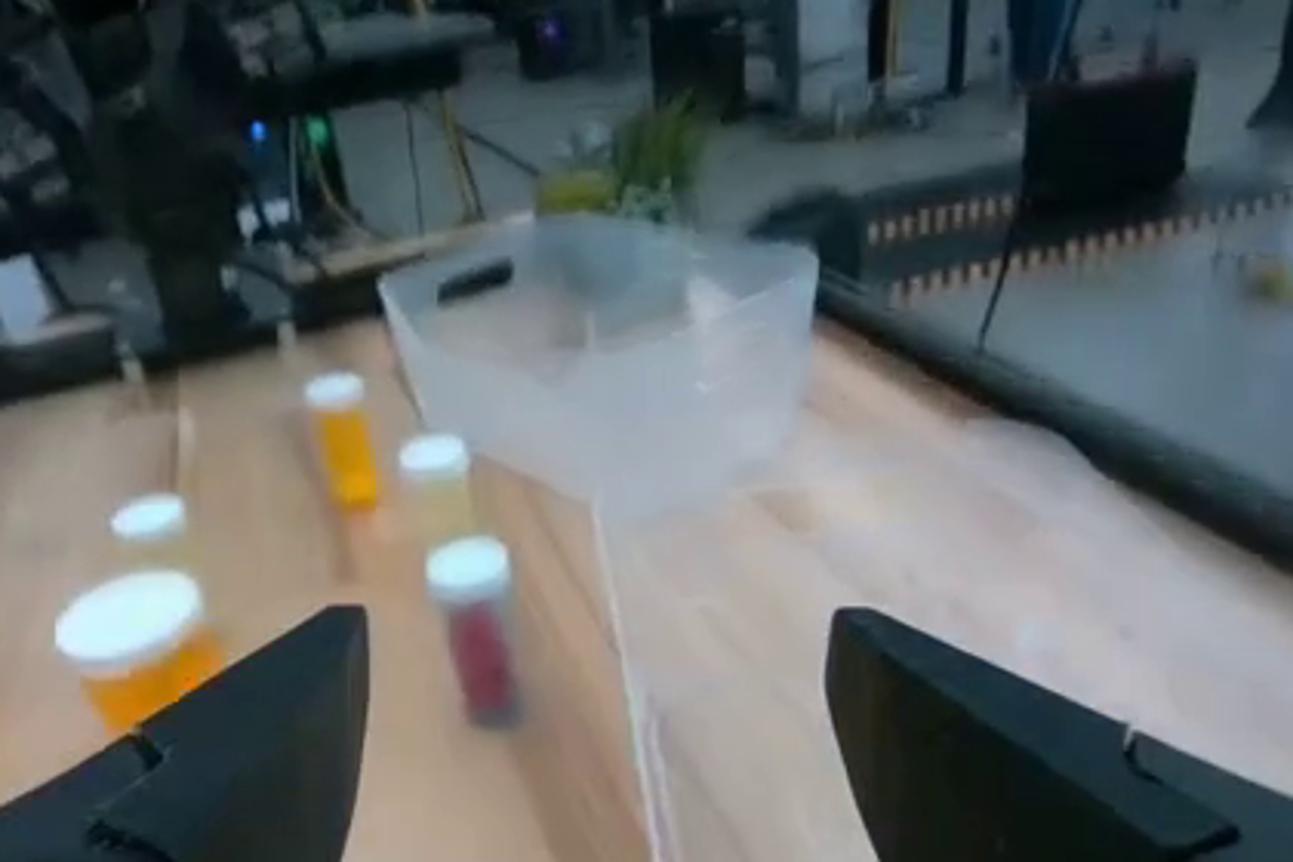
The white cap @ (130,620) — how wide is it in reality? Answer in centimetres. Roughly is fine. Answer: 4 centimeters
How far does the white cap @ (130,620) lie from the point of view of this shot? Answer in centimetres. Roughly is fine. Answer: 31 centimeters
